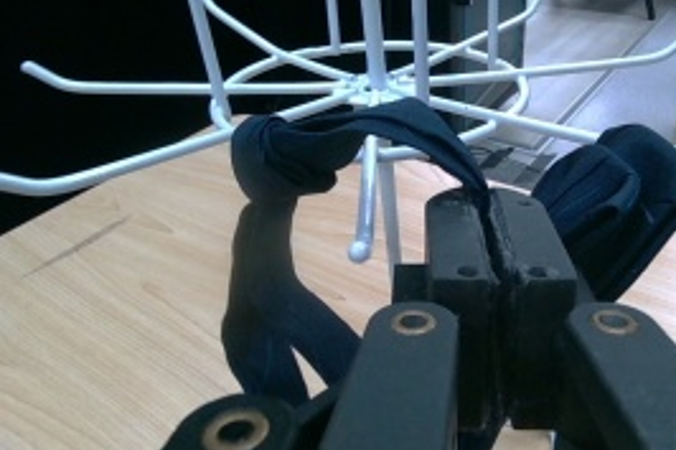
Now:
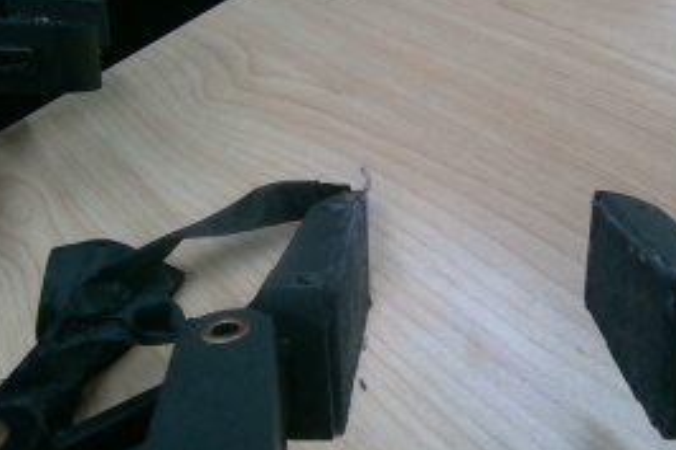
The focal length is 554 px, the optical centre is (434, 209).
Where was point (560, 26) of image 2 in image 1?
[174, 307]
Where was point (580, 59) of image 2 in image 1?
[176, 335]
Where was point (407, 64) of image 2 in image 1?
[63, 339]
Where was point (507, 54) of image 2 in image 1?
[132, 330]
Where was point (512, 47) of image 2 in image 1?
[138, 324]
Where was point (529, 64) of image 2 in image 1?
[144, 339]
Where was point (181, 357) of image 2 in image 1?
on the gripper
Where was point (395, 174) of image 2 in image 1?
[25, 432]
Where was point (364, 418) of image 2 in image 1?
out of view
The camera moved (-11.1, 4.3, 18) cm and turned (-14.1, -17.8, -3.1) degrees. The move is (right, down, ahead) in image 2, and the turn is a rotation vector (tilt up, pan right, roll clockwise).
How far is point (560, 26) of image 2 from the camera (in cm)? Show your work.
Match in image 1: (174, 307)
Lens distortion: small
Corrected for the turn = (174, 307) rotated by (14.1, 17.8, 3.1) degrees = (364, 158)
Shift in x = 364 - 560 = -196 px
Pixels from centre = 364 - 434 = -70 px
Depth = (focal length × move right - pixels from centre × move ahead) / shift = (554 × (-11.1) - (-70) × 18) / (-196) = (-6149.4 - (-1260)) / (-196) = -4889.4 / (-196) = 24.9 cm
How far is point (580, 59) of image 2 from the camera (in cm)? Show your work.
Match in image 1: (176, 335)
Lens distortion: small
Corrected for the turn = (176, 335) rotated by (14.1, 17.8, 3.1) degrees = (366, 183)
Shift in x = 366 - 580 = -214 px
Pixels from centre = 366 - 434 = -68 px
Depth = (focal length × move right - pixels from centre × move ahead) / shift = (554 × (-11.1) - (-68) × 18) / (-214) = (-6149.4 - (-1224)) / (-214) = -4925.4 / (-214) = 23.0 cm
